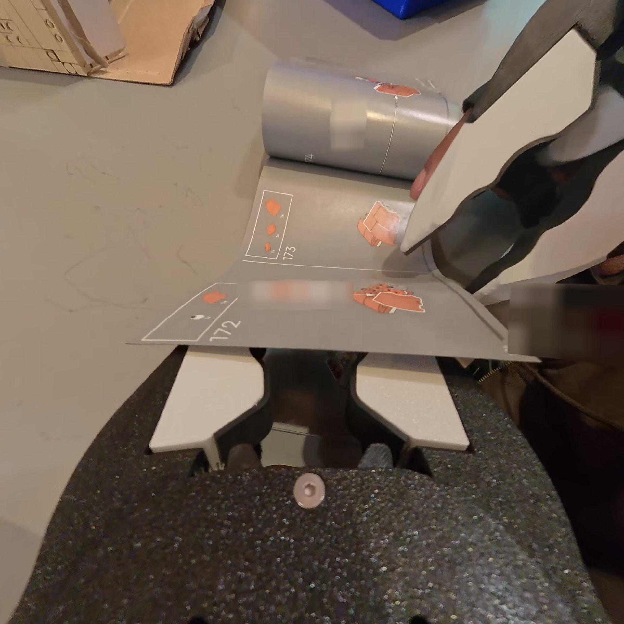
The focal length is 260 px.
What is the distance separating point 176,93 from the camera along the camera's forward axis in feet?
0.760

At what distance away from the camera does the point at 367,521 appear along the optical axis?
0.149 feet

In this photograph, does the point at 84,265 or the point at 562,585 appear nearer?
the point at 562,585

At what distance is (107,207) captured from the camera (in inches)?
7.28

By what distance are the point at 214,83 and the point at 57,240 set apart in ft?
0.627

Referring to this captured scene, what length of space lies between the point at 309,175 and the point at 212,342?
165 mm

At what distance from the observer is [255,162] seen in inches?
8.22

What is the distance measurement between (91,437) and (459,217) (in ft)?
0.894

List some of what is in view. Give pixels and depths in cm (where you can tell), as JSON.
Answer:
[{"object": "pale table", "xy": [101, 169], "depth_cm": 19.7}, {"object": "grey instruction booklet", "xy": [320, 229], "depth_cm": 18.3}, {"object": "roll", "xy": [337, 118]}]

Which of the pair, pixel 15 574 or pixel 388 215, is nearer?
pixel 15 574

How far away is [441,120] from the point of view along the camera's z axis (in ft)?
0.560

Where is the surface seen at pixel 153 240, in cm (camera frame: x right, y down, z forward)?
(-10.8, -4.9, 17.8)

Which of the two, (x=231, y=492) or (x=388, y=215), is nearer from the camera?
(x=231, y=492)

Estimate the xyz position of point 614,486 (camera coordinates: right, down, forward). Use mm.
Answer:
(206, 119, 179)

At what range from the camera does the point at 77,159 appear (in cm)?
19.9

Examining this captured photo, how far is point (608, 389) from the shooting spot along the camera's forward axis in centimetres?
21.2

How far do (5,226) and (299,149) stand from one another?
0.671 feet

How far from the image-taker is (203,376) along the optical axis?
7.9 cm
